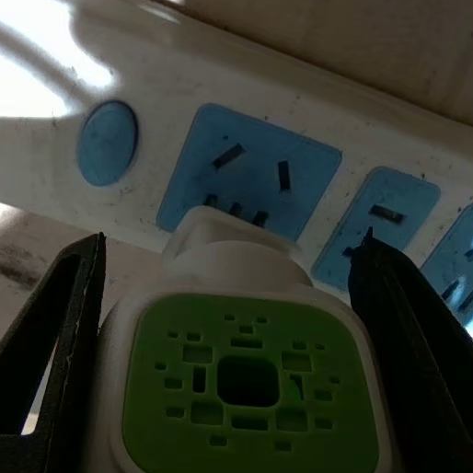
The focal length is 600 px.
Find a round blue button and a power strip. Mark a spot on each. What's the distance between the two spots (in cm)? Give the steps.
Round blue button: pixel (109, 134), depth ~ 14.4 cm
Power strip: pixel (145, 119), depth ~ 14.3 cm
Offset across the image ~ 1.0 cm
Depth offset = 14.4 - 14.3 = 0.1 cm
Straight-line distance = sqrt(offset across the image**2 + depth offset**2) = sqrt(1.0**2 + 0.1**2) = 1.0 cm
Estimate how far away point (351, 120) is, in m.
0.14
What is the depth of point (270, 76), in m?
0.14
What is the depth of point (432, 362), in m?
0.09
